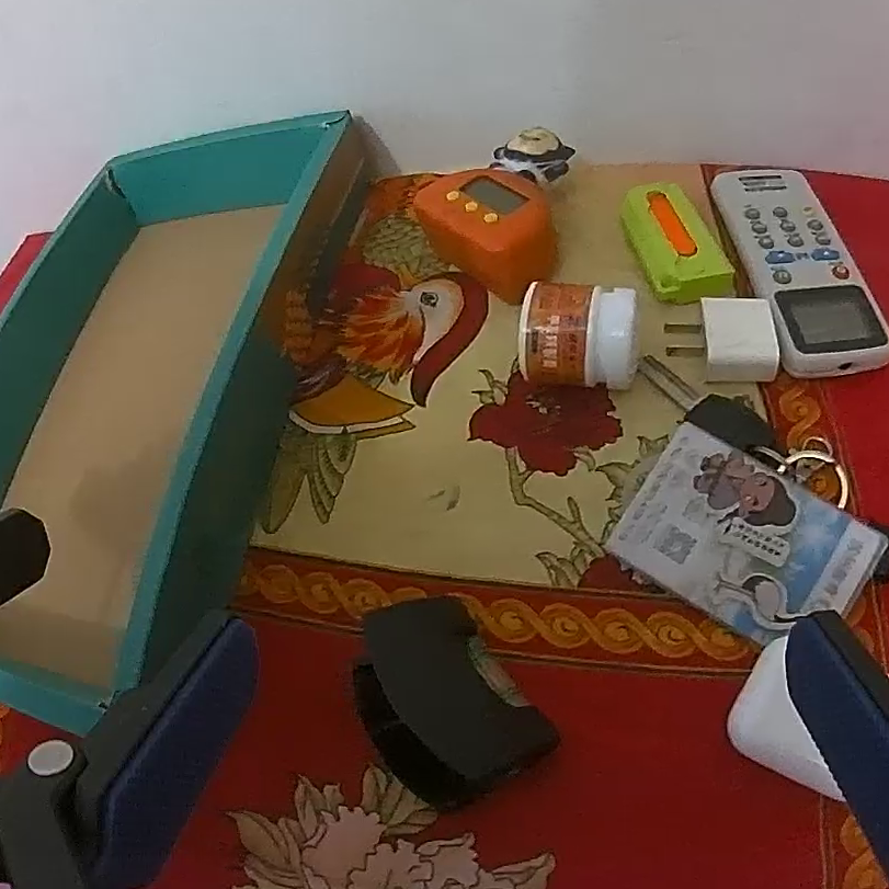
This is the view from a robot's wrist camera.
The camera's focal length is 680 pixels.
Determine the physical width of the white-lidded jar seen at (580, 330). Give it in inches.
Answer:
My estimate is 1.7in.
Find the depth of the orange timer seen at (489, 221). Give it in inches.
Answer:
11.2in from the camera.
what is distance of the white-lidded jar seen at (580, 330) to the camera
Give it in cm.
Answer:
The white-lidded jar seen at (580, 330) sits about 24.8cm away.
